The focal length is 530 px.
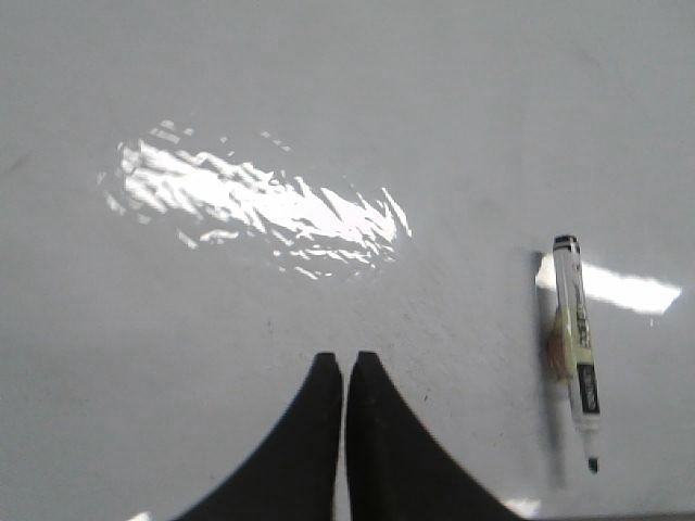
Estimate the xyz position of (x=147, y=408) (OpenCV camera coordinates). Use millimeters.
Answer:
(-83, 70, 223)

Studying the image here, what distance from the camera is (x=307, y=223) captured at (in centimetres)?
27.7

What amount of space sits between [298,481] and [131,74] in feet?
0.759

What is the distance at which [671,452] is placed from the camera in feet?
1.184

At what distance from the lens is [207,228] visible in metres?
0.252

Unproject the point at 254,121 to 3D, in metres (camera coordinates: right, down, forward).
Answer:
(-0.048, -0.061, 0.275)

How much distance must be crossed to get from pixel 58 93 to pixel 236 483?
22.1 cm

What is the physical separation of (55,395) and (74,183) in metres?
0.087

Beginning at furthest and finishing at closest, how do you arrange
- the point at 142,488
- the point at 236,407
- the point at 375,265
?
the point at 375,265 > the point at 236,407 > the point at 142,488

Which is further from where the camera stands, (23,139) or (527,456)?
(527,456)

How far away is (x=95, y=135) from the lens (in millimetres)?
238

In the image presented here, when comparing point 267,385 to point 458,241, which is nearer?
point 267,385

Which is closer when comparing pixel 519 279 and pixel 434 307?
pixel 434 307

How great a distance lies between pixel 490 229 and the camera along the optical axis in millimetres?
335

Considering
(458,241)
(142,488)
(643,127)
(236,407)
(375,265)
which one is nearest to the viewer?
(142,488)

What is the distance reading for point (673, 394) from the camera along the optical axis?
14.85 inches

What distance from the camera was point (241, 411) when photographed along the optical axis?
0.240 meters

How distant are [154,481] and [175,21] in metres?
0.211

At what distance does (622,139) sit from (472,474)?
28.2 centimetres

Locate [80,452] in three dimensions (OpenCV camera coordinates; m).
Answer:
(-0.103, 0.082, 0.209)

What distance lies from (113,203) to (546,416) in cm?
26.4

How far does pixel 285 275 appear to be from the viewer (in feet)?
0.867

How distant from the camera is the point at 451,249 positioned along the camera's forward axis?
0.317m
